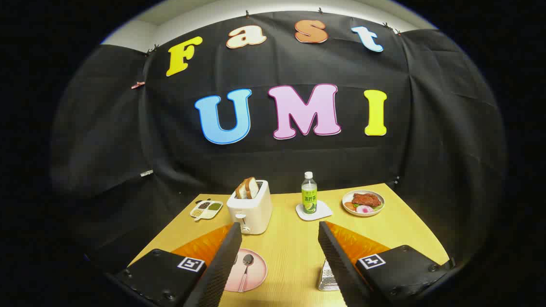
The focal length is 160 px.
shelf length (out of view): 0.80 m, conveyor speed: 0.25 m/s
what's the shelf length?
The shelf is 0.80 m long.
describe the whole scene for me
A fisheye camera looks across a light wooden table set with a white toaster holding bread, a bottle, a pink plate with a spoon and a few other dishes. Two gripper fingers with black and orange parts and square markers reach in from the bottom. Behind the table hangs a black curtain with big colourful letters spelling "Fast UMI".
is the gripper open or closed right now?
It's open.
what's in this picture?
A wrist-camera view of a gripper over a wooden table with a toaster, a green-labelled bottle and some dishes, in front of a black curtain with colourful letters on it.
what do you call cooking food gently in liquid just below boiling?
Simmering
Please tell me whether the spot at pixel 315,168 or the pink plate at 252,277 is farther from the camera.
The spot at pixel 315,168
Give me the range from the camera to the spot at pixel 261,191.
598 millimetres
